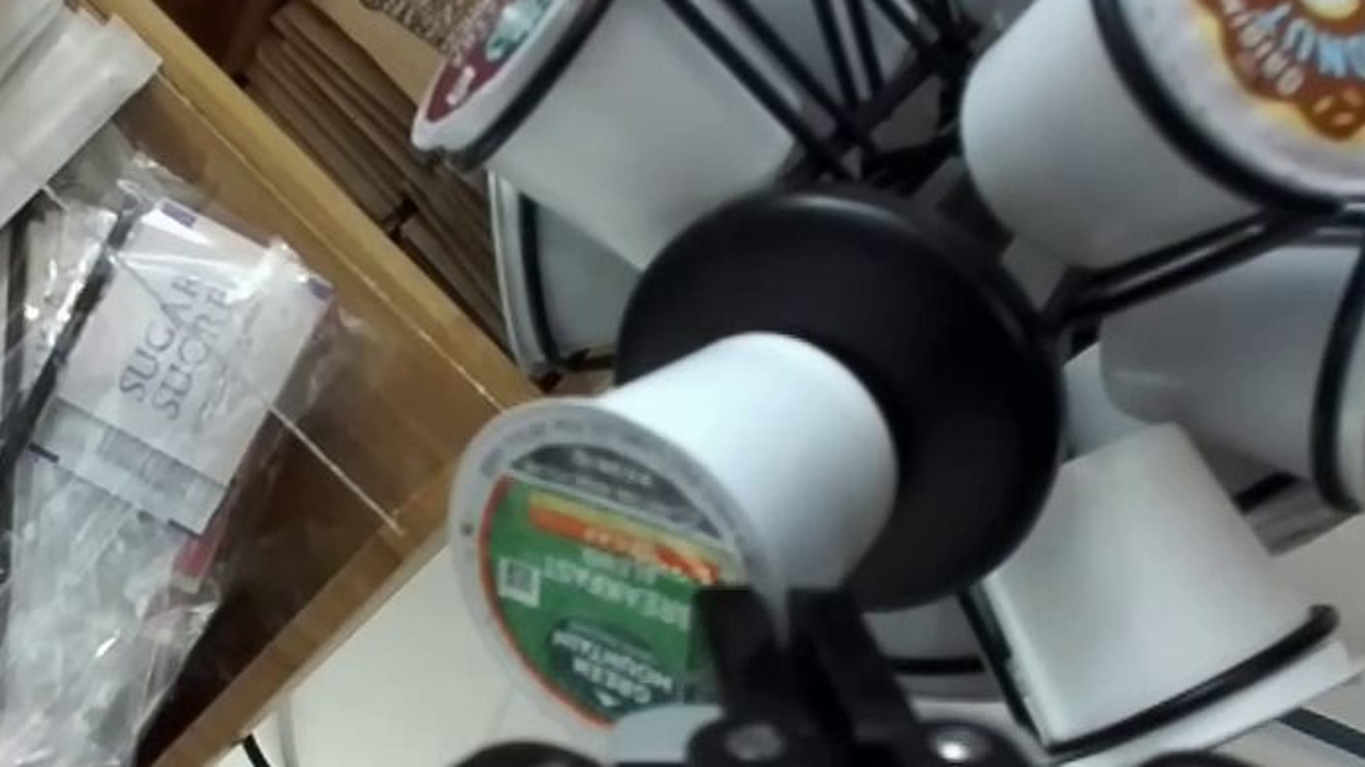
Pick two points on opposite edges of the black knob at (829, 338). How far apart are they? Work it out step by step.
Physical size: about 6.3 cm
Edges: (701, 218), (1032, 527)
Size in the image = sqrt((1032 - 701)^2 + (527 - 218)^2) = 453 px
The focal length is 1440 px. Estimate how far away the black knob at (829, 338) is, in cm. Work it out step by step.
Distance = focal length * physical size / size in the image = 1440 * 6.3 / 453 = 20.0 cm
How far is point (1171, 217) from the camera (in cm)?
18.1
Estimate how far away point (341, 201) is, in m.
0.32
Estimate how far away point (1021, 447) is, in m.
0.20
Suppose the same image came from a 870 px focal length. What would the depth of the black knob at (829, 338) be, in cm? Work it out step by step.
Distance = focal length * physical size / size in the image = 870 * 6.3 / 453 = 12.1 cm
